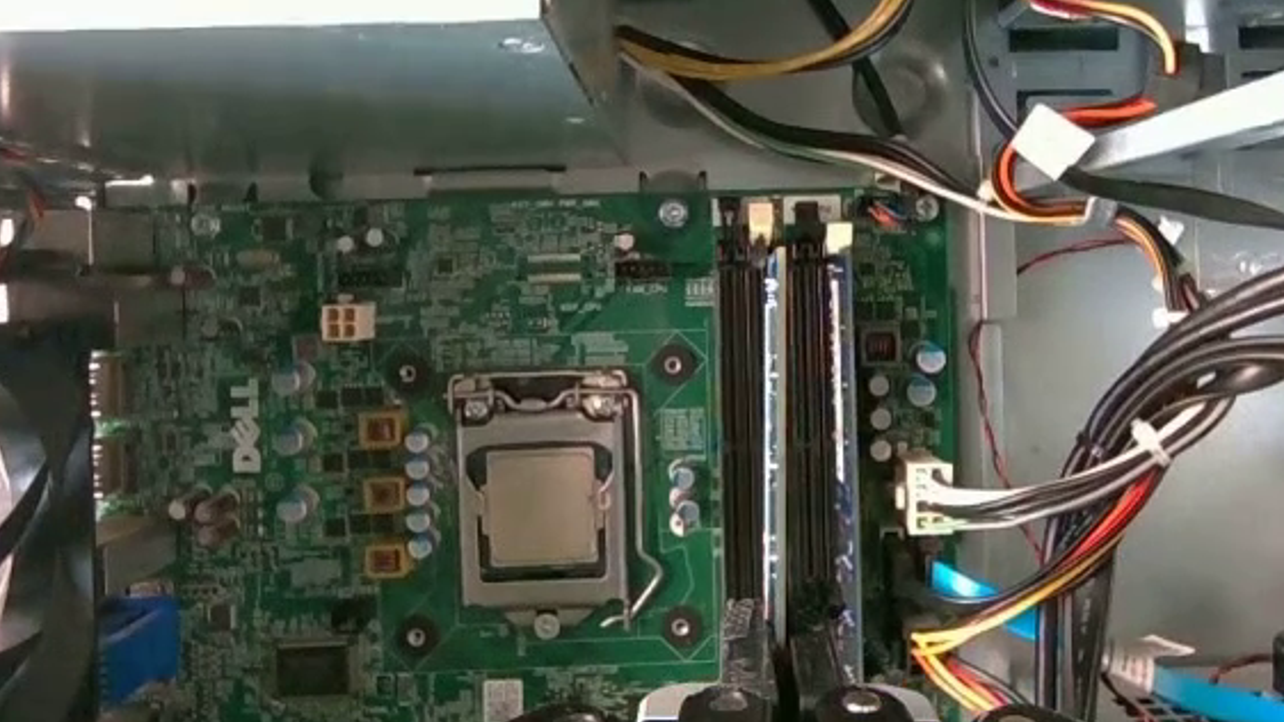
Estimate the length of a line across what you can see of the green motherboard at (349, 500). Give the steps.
Real span ≈ 16.6 cm
Edge pixels: (129, 511), (718, 484)
Span in pixels = √((718 − 129)² + (511 − 484)²) = 590 px
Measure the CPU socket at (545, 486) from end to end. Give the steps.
Real span ≈ 6.7 cm
Edge pixels: (543, 372), (548, 610)
Span in pixels = √((548 − 543)² + (610 − 372)²) = 238 px
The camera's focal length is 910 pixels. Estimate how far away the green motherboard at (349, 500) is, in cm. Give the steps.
Depth = focal length × real span ÷ span in pixels = 910 × 16.6 ÷ 590 = 25.6 cm
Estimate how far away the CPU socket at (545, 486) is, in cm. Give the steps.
Depth = focal length × real span ÷ span in pixels = 910 × 6.7 ÷ 238 = 25.6 cm
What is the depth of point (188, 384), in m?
0.256
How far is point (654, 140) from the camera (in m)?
0.271
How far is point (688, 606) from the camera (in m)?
0.260
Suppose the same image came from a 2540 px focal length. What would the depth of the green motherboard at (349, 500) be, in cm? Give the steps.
Depth = focal length × real span ÷ span in pixels = 2540 × 16.6 ÷ 590 = 71.5 cm
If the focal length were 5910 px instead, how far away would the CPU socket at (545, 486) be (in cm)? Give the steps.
Depth = focal length × real span ÷ span in pixels = 5910 × 6.7 ÷ 238 = 166.4 cm
